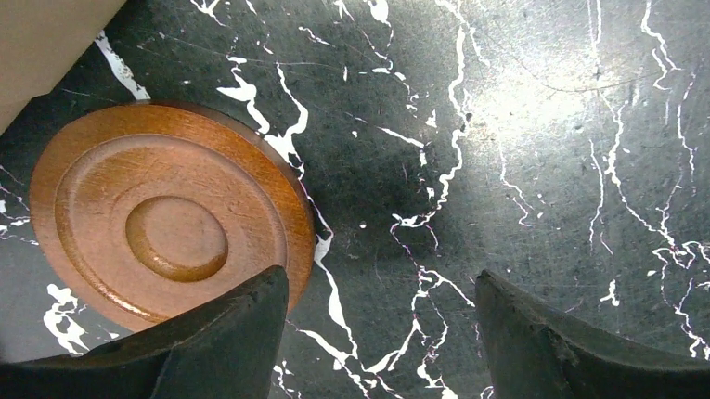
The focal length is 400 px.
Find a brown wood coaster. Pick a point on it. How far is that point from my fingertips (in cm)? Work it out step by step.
Where the fingertips would meet: pixel (379, 274), depth ≈ 14.9 cm
Brown wood coaster: pixel (171, 209), depth ≈ 16.1 cm
Ahead = object depth − fingertip depth = 16.1 − 14.9 = 1.2 cm
Right of the fingertips ≈ -8.4 cm
Down from the fingertips ≈ -2.5 cm
Total distance = √(ahead² + right² + down²) = √(1.2² + (-8.4)² + (-2.5)²) = 8.8 cm
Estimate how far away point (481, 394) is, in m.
0.222
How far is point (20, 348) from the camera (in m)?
0.200
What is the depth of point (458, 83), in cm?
14.6
